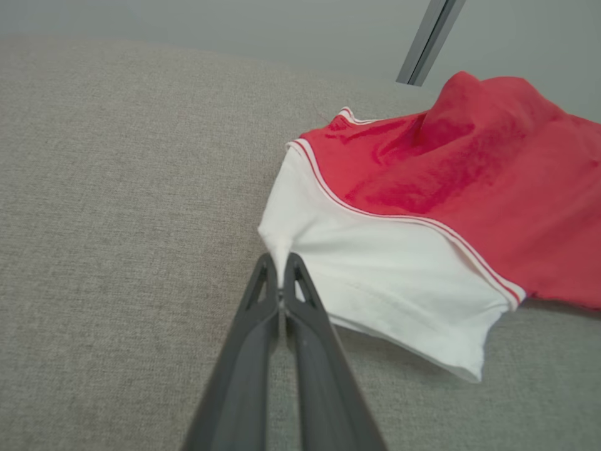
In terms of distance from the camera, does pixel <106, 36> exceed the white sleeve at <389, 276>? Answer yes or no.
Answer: Yes
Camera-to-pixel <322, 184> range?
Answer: About 17.8 centimetres
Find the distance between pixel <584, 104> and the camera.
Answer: About 69.0 centimetres
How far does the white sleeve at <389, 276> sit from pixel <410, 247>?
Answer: About 2.4 centimetres
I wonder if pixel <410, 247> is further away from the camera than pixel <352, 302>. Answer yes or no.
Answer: Yes
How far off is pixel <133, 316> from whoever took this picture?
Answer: About 14.6 centimetres
